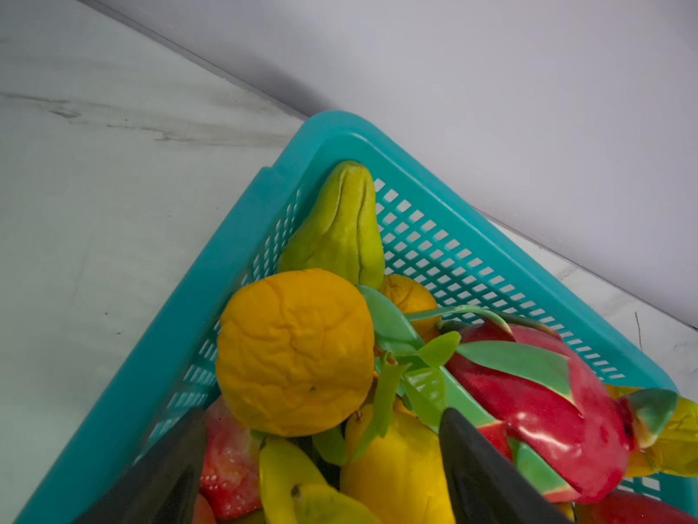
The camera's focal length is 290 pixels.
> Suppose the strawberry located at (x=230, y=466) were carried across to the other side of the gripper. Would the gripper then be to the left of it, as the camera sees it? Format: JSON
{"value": "yes"}
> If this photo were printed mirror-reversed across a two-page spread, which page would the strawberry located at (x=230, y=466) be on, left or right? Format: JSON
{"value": "right"}
